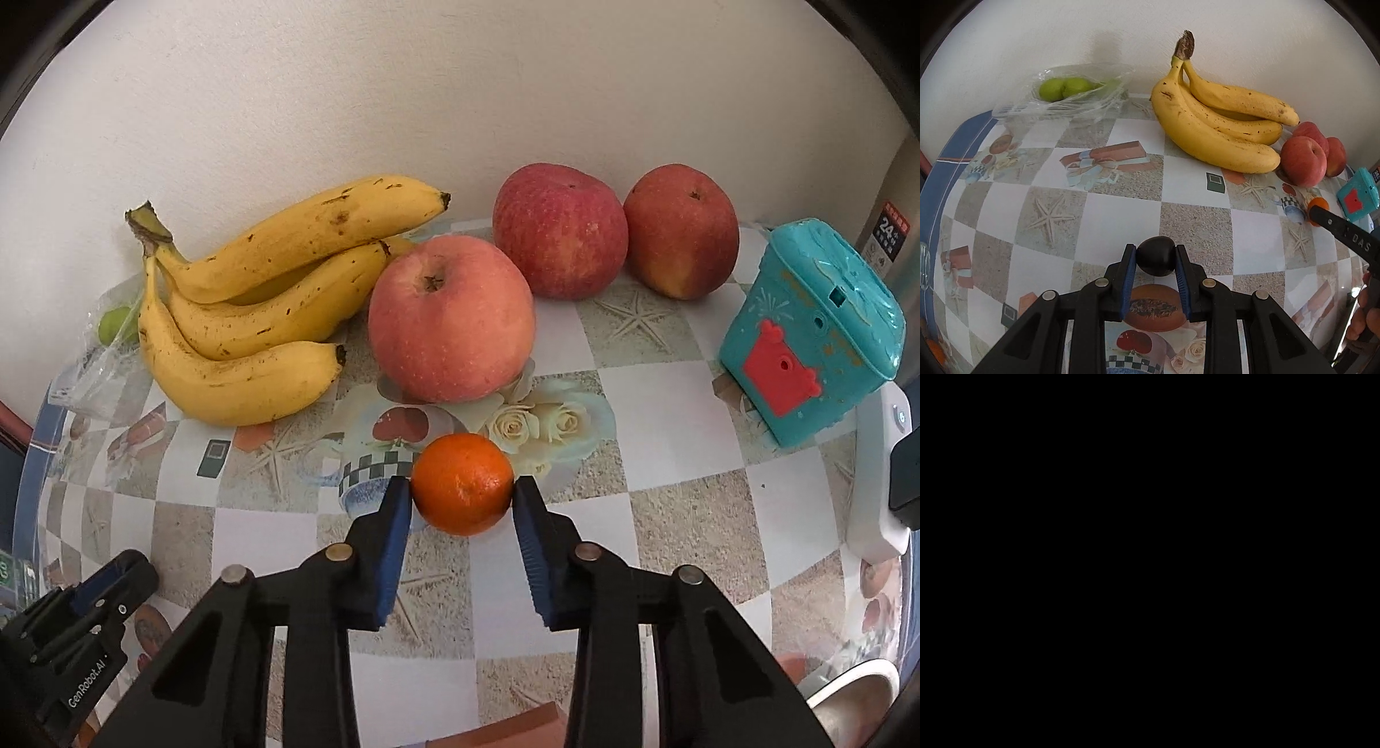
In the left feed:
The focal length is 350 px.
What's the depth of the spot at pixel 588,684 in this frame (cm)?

Roughly 4.0 centimeters.

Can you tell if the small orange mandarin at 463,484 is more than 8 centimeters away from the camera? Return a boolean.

true

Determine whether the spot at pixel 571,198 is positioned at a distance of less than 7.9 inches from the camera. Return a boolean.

true

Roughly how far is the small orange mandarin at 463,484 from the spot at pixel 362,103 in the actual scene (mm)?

About 220 millimeters apart.

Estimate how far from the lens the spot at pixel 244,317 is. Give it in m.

0.175 meters.

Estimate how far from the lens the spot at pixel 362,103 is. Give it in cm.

15.5 centimeters, roughly.

